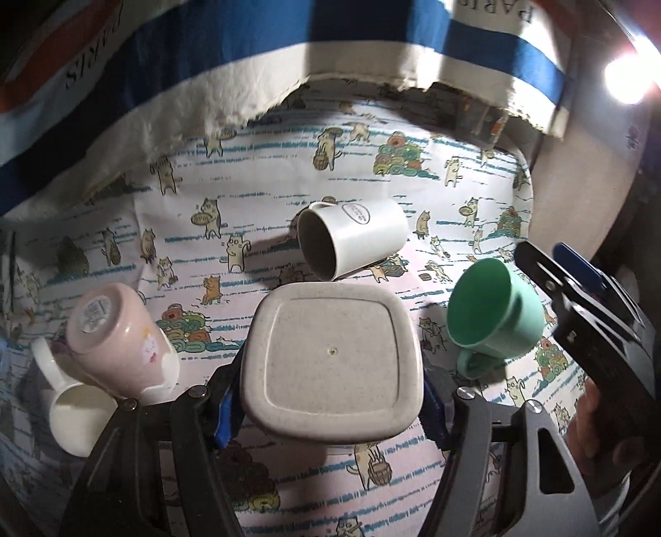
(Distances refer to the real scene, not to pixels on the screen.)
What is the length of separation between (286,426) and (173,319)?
228 mm

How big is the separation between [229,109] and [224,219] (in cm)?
17.1

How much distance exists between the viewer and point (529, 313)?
17.9cm

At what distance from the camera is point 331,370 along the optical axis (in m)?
0.081

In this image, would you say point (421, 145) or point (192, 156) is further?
point (421, 145)

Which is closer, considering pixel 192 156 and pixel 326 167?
pixel 192 156

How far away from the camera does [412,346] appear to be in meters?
0.087

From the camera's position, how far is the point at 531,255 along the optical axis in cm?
11.8

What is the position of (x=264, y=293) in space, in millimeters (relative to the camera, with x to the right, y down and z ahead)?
(-71, 19, 271)

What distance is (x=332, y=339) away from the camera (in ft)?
0.290

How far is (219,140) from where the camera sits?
0.761 ft

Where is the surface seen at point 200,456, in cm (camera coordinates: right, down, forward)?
(-3.3, 4.6, 4.7)

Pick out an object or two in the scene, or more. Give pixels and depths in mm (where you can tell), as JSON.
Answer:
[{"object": "white mug", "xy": [351, 237], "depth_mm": 246}, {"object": "white cup", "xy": [76, 407]}, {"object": "beige square cup", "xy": [332, 363], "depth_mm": 82}, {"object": "pink cup", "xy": [117, 336], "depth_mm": 121}, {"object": "green mug", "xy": [493, 307], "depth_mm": 211}]

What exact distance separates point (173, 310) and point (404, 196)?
0.332 meters

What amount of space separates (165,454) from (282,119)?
14.10 inches

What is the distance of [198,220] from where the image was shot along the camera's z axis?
0.915 ft

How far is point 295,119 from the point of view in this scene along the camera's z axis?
0.259 m

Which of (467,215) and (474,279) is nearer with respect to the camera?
(474,279)
